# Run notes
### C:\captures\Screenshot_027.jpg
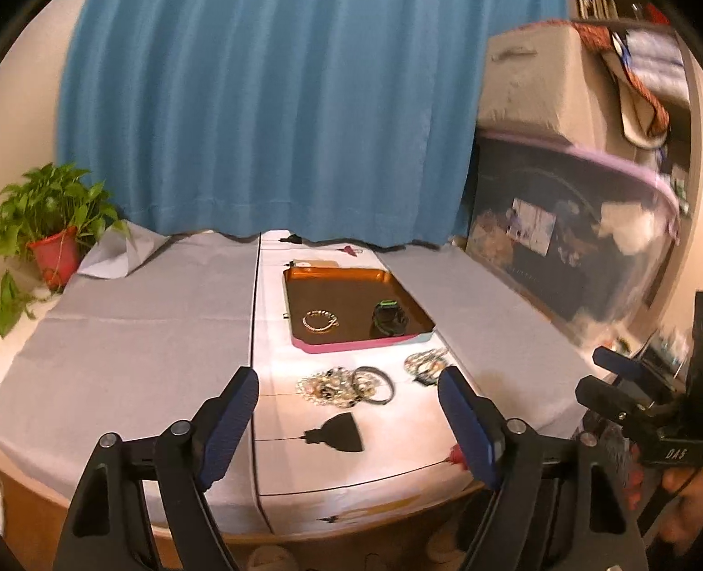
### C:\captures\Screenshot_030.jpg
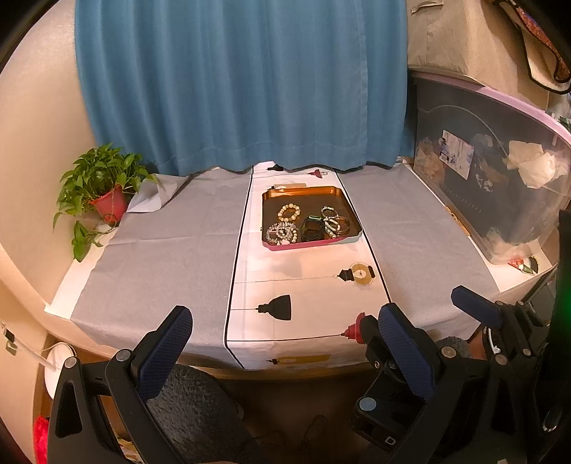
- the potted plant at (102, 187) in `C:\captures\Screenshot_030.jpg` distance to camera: 574 mm
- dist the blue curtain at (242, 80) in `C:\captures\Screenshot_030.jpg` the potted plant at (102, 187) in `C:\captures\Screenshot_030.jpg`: 620 mm
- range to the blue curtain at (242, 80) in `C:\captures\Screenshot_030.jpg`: 629 mm
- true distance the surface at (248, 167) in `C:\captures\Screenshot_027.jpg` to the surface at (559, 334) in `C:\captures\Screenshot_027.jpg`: 881 mm
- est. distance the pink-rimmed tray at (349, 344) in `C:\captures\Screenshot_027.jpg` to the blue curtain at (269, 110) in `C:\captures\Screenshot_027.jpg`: 601 mm
